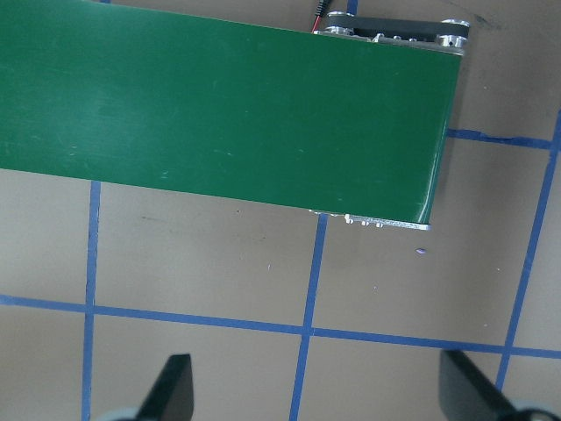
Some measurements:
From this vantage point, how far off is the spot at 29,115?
around 13.8 inches
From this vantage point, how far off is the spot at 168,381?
around 4.9 inches
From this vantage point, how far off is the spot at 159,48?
around 13.5 inches
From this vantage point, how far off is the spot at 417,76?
around 13.9 inches
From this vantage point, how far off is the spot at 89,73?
around 13.6 inches
